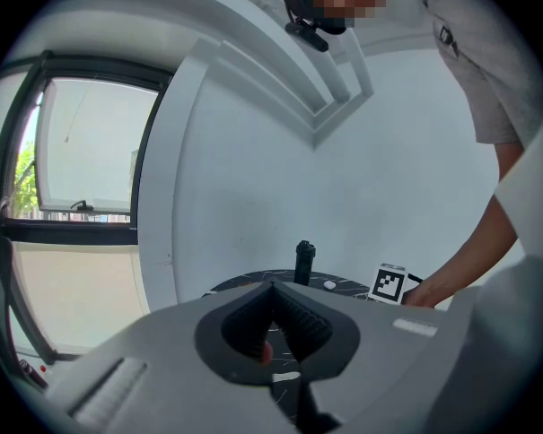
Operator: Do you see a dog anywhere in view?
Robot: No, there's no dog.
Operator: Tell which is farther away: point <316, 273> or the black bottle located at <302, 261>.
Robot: Point <316, 273>, by depth.
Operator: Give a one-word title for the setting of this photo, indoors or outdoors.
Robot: Indoors
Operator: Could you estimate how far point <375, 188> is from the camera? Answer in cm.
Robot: Roughly 72.9 centimetres from the viewpoint.
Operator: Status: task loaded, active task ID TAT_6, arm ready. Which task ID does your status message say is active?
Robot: The active task ID is TAT_6.
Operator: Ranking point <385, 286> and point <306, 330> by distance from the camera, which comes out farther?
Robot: I think point <385, 286>.
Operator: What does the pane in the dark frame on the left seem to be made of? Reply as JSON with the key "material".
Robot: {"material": "glass"}
